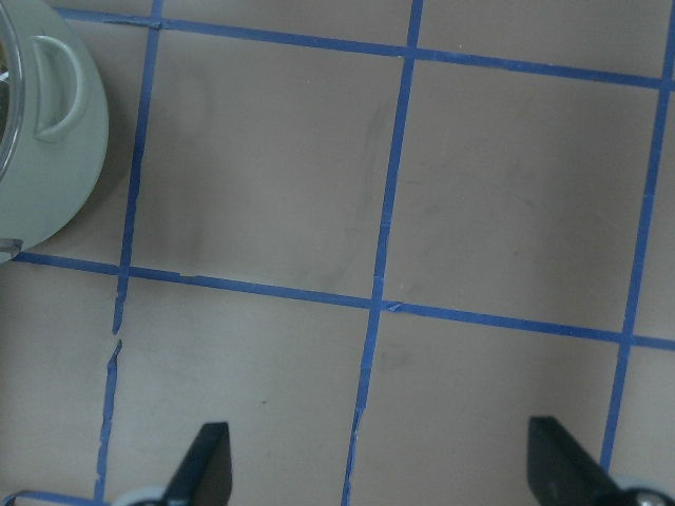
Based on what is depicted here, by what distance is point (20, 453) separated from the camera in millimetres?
488

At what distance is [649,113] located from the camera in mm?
447

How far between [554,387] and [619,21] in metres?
0.343

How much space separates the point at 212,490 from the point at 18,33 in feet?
1.147

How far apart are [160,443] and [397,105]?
398mm

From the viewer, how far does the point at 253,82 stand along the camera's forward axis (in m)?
0.461

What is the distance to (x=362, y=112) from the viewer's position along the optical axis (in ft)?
1.501

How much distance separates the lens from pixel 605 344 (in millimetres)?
458

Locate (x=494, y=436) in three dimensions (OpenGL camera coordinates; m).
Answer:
(0.148, -0.174, -0.466)

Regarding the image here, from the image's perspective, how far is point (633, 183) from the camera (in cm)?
45.0

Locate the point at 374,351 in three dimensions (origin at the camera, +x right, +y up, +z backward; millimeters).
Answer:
(34, -93, -467)

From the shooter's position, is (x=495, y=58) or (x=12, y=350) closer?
(x=495, y=58)

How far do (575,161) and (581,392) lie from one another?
217 mm

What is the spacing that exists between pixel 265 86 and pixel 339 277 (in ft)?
0.633

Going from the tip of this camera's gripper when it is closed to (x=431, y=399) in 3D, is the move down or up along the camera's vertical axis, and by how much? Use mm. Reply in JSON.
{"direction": "down", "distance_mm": 80}

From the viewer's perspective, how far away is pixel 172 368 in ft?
1.565

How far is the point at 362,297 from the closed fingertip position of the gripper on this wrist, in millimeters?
306

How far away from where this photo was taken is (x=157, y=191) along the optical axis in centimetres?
46.9

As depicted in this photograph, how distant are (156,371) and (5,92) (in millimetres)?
283

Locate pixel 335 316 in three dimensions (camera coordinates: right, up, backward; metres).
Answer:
(-0.003, -0.059, -0.468)

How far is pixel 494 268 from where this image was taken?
459 mm

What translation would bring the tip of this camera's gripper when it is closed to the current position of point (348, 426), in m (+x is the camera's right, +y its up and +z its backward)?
(-0.003, -0.108, -0.312)

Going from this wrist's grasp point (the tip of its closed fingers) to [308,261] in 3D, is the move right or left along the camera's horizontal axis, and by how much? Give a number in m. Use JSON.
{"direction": "left", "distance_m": 0.041}
